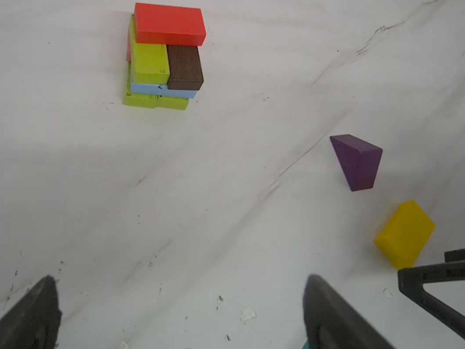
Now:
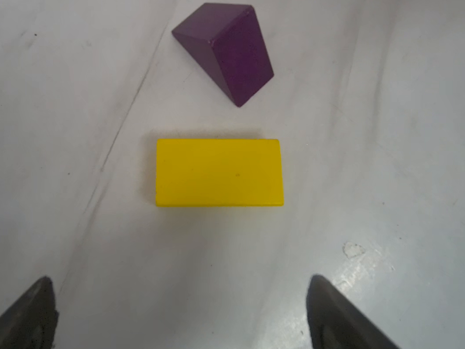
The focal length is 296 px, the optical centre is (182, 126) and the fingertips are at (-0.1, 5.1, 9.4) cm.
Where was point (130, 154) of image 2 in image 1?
[295, 177]
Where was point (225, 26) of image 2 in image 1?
[368, 150]
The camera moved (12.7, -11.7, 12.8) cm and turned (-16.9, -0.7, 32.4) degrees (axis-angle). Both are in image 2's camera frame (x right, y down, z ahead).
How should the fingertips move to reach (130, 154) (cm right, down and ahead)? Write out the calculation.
In image 1: (295, 177)
Lens distortion: small
With the camera's turn undone = (295, 177) rotated by (16.9, 0.7, -32.4) degrees = (287, 22)
Disparity in x = 287 - 130 = 157 px
Pixels from centre = 287 - 182 = 105 px
Depth = (focal length × move right - pixels from centre × move ahead) / disparity = (296 × 12.7 - 105 × 12.8) / 157 = (3759.2 - 1344) / 157 = 2415.2 / 157 = 15.4 cm
Right of the camera = (x - centre x) × depth / focal length = (130 - 182) × 15.4 / 296 = -2.7 cm
Down from the camera = (y - centre y) × depth / focal length = (154 - 126) × 15.4 / 296 = 1.5 cm
From the fingertips = (right, down, depth) - fingertips = (-2.7, 1.5, 15.4) - (-0.1, 5.1, 9.4) = (-2.6, -3.6, 6.0) cm
Between the fingers? no
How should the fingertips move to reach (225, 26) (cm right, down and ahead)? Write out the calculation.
In image 1: (368, 150)
Lens distortion: small
With the camera's turn undone = (368, 150) rotated by (16.9, 0.7, -32.4) degrees = (344, -49)
Disparity in x = 344 - 225 = 119 px
Pixels from centre = 344 - 182 = 162 px
Depth = (focal length × move right - pixels from centre × move ahead) / disparity = (296 × 12.7 - 162 × 12.8) / 119 = (3759.2 - 2073.6) / 119 = 1685.6 / 119 = 14.2 cm
Right of the camera ≈ 2.1 cm
Down from the camera ≈ -4.4 cm
From the fingertips = (right, down, depth) - fingertips = (2.1, -4.4, 14.2) - (-0.1, 5.1, 9.4) = (2.2, -9.5, 4.8) cm
Between the fingers? no
